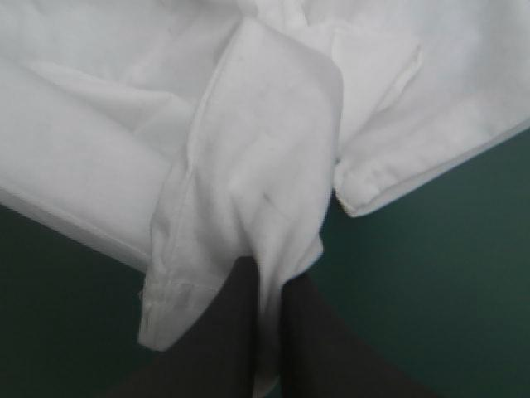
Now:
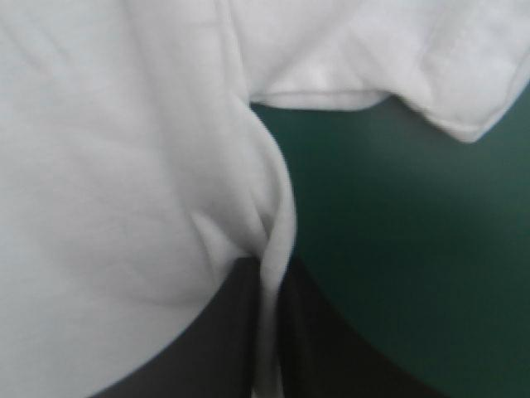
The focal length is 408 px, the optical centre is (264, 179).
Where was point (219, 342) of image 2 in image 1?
on the gripper
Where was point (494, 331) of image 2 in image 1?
out of view
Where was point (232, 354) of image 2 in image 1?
on the gripper
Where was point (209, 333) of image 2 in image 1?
on the gripper
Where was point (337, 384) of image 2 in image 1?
on the gripper
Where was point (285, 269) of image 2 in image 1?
on the gripper
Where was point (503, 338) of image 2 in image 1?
out of view
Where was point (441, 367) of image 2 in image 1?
out of view
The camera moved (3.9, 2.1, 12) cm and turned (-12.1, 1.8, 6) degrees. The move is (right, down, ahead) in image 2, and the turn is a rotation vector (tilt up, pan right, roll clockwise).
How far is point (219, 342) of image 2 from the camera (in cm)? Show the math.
In image 1: it moves with the camera, so can't triangulate
Depth ≈ 7.6 cm
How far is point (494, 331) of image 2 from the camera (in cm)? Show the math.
In image 1: out of view, so can't triangulate
Depth ≈ 12.1 cm
